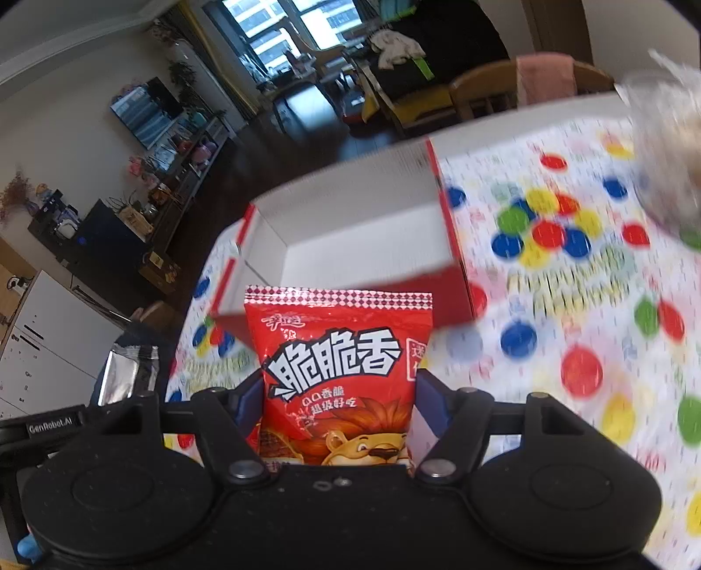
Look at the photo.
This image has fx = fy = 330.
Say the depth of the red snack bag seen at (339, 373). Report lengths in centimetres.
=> Roughly 13.5 centimetres from the viewpoint.
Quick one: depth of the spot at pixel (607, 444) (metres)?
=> I'd estimate 0.051 metres.
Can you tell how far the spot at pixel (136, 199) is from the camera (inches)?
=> I'd say 99.7 inches.
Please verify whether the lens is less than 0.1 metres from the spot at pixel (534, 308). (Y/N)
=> N
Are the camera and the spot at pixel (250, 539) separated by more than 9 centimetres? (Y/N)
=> N
